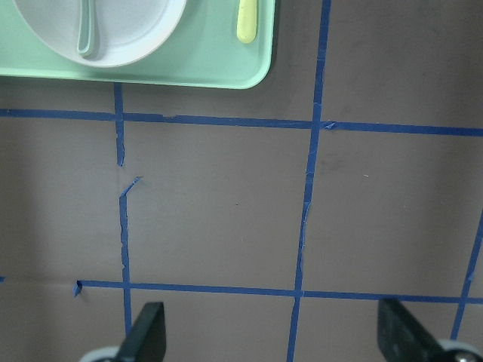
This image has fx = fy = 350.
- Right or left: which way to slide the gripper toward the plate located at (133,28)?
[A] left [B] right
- A
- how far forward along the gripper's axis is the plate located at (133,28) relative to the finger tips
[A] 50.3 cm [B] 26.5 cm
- B
